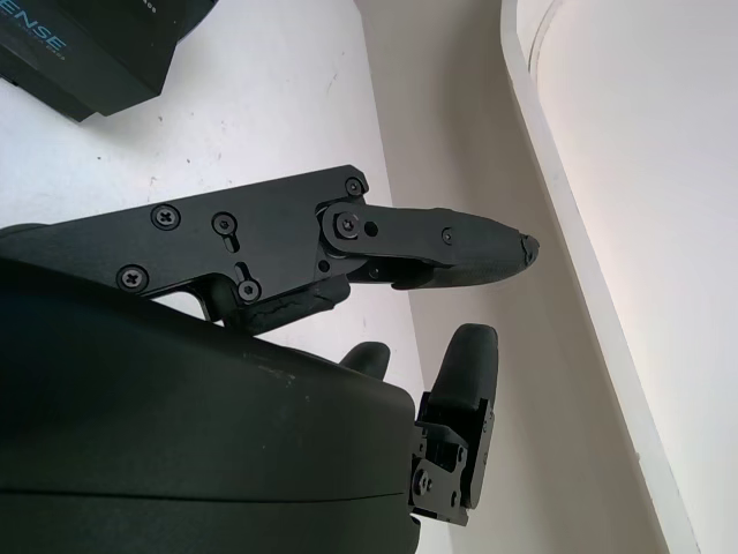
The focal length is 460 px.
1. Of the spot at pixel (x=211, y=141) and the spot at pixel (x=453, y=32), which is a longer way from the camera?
spot at pixel (x=453, y=32)
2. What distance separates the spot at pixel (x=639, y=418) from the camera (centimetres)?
47.4
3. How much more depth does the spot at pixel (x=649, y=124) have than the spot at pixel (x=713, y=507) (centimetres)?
12.6
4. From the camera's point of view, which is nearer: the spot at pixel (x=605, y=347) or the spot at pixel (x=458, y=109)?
spot at pixel (x=605, y=347)
